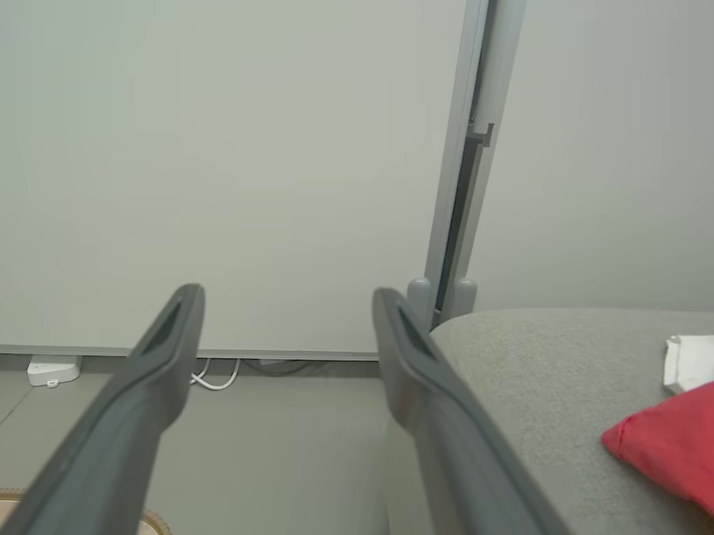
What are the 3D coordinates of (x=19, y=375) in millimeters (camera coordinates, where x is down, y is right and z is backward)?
(222, -689, -771)

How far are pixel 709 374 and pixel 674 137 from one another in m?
0.48

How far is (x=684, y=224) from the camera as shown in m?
0.77

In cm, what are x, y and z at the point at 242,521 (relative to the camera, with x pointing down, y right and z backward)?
(36.0, -16.1, -57.4)

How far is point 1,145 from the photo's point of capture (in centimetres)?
58.6

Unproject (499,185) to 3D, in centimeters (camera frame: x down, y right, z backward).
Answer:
(-12.8, 21.8, -70.6)

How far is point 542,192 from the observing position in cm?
71.9

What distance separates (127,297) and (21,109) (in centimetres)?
34.1

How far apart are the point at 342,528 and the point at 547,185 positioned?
1.962ft

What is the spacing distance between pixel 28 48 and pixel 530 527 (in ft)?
2.52

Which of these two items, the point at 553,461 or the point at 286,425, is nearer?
the point at 553,461

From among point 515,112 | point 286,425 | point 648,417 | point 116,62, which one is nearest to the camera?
point 648,417

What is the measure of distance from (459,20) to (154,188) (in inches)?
19.83

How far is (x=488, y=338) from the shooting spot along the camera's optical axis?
17.03 inches

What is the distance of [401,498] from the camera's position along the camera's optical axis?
16.77 inches

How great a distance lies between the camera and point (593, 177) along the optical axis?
0.71m

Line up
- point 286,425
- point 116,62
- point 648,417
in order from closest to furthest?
1. point 648,417
2. point 116,62
3. point 286,425

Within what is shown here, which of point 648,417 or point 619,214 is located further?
point 619,214

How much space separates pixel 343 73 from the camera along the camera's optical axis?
0.61 m

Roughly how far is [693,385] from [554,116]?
45.5 centimetres

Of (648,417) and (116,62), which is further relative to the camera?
(116,62)

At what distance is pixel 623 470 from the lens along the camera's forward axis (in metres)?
0.28

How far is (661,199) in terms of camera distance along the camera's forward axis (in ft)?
2.44
